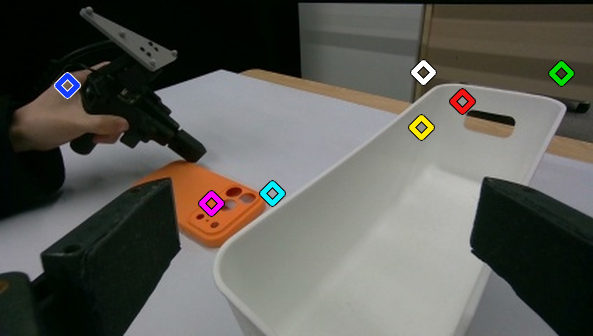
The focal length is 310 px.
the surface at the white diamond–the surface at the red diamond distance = 128.4 cm
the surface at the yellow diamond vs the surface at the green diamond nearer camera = The surface at the yellow diamond
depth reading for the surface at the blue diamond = 30.9 cm
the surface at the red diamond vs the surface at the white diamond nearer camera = The surface at the red diamond
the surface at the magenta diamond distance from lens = 29.8 cm
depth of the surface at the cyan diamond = 32.3 cm
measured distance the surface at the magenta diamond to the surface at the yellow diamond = 21.2 cm
